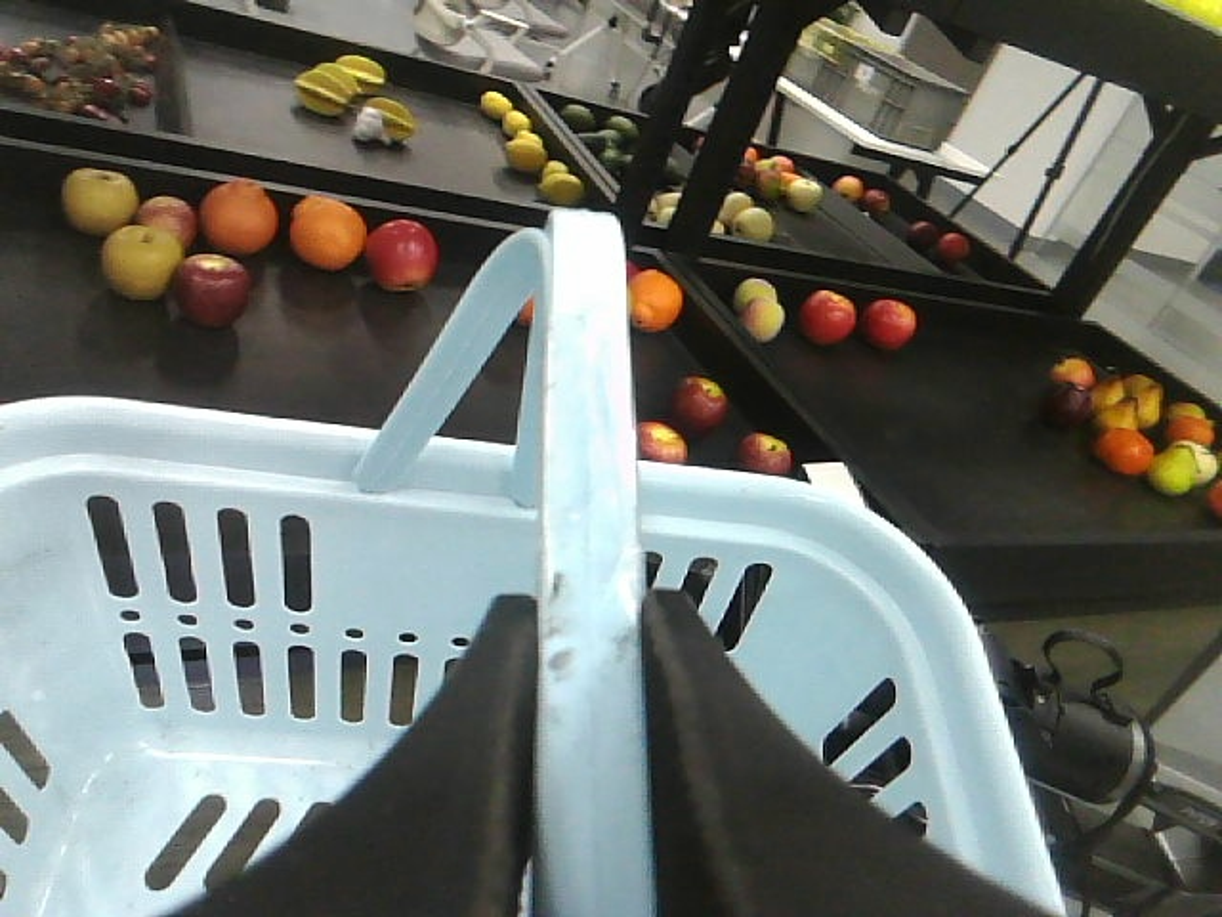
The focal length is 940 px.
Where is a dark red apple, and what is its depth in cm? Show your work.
Position in the image: (214, 287)
Edges: (202, 325), (219, 257)
Span in pixels = √((219 - 202)² + (325 - 257)²) = 70 px
Actual span ≈ 7.7 cm
Depth = focal length × actual span / span in pixels = 940 × 7.7 / 70 = 103.4 cm
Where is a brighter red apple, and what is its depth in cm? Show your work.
Position in the image: (401, 253)
Edges: (365, 255), (438, 255)
Span in pixels = 438 - 365 = 73 px
Actual span ≈ 9.3 cm
Depth = focal length × actual span / span in pixels = 940 × 9.3 / 73 = 119.8 cm
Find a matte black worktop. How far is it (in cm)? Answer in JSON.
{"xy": [344, 352], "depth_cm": 109.6}
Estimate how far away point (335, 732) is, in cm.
32.8
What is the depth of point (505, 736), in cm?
8.3
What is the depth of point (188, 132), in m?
1.439
